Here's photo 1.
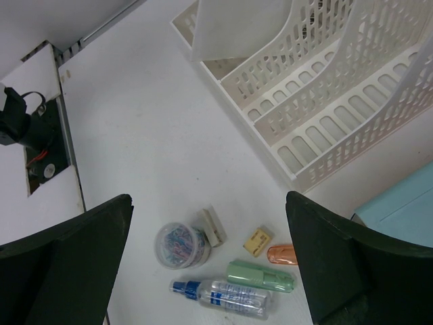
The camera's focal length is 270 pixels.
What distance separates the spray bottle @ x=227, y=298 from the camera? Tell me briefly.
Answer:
I'd estimate 0.320 m.
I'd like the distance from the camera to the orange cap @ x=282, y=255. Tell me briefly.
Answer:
I'd say 0.328 m.
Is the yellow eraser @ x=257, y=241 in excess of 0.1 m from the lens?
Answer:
yes
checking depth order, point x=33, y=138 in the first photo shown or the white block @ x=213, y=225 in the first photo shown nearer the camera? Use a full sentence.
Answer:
The white block @ x=213, y=225 in the first photo shown is nearer the lens.
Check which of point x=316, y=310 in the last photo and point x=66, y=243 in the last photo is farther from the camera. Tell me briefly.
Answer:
Farther: point x=316, y=310 in the last photo
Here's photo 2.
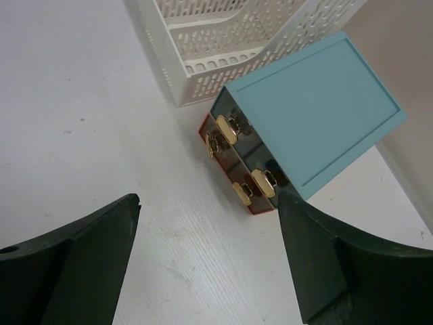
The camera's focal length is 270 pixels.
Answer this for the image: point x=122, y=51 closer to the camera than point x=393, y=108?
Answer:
no
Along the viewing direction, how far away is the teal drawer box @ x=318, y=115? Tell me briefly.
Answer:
0.337 m.
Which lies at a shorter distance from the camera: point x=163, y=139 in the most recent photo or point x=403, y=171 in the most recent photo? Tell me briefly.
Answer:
That would be point x=163, y=139 in the most recent photo.
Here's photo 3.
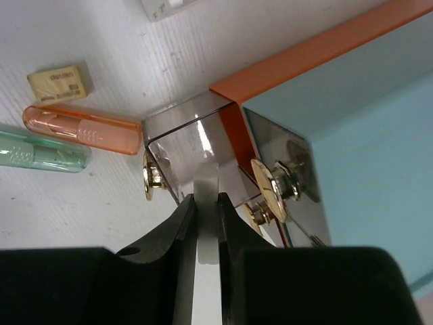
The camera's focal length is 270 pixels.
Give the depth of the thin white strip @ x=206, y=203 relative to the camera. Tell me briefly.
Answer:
It's roughly 0.133 m from the lens.
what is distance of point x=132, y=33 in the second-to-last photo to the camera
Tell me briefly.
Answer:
Point x=132, y=33 in the second-to-last photo sits about 0.463 m away.
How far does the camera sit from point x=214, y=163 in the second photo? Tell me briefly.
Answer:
0.437 m or so.
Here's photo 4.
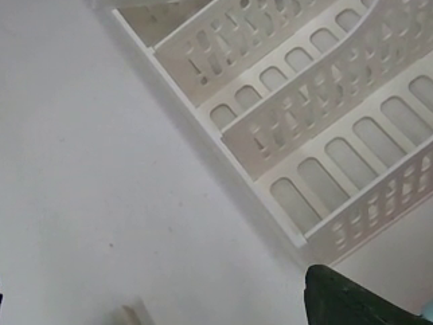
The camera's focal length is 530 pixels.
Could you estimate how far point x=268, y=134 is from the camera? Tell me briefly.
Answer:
Looks like 0.344 m.
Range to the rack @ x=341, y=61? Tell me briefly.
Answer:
Around 0.328 m.
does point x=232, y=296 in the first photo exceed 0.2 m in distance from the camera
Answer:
yes
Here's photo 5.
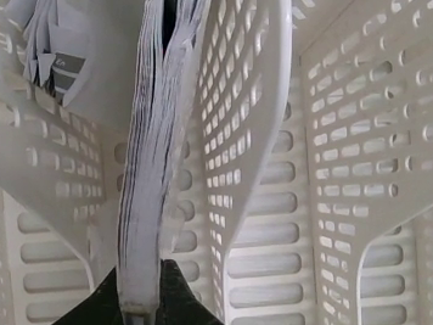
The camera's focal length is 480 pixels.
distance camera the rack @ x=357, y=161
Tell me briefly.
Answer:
I'd estimate 0.290 m.
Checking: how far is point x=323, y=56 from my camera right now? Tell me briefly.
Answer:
0.334 m, roughly.
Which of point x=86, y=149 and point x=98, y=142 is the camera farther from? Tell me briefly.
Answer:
Looks like point x=98, y=142.
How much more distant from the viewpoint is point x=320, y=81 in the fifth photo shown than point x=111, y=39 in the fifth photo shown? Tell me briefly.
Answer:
0.196 m.
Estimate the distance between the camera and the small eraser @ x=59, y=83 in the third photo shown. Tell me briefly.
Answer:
0.185 m.
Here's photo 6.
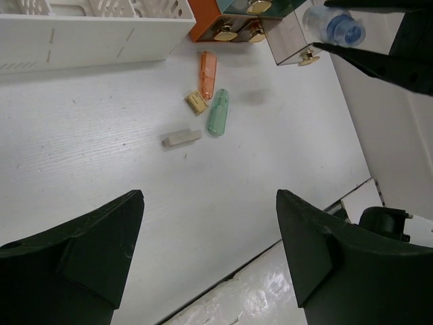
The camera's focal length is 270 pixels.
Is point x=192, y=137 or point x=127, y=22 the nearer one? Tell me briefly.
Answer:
The nearer one is point x=127, y=22.
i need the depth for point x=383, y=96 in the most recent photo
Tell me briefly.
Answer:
I'd estimate 0.672 m.
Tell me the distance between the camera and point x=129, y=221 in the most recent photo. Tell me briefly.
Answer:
Looks like 0.127 m.
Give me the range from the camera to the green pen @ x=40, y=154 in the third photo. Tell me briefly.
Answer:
Maybe 0.198 m.
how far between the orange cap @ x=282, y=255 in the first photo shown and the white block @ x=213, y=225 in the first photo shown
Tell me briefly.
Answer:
~0.101 m
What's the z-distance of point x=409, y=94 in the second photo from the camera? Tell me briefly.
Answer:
0.478 m or so.
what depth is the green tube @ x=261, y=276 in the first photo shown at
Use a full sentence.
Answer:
The green tube @ x=261, y=276 in the first photo shown sits about 0.328 m away.
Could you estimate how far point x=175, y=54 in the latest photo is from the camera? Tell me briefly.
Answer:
About 0.410 m.
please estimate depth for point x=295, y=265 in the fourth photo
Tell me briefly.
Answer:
That's 0.360 m.
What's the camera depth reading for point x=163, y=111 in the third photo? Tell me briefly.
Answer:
0.225 m or so.
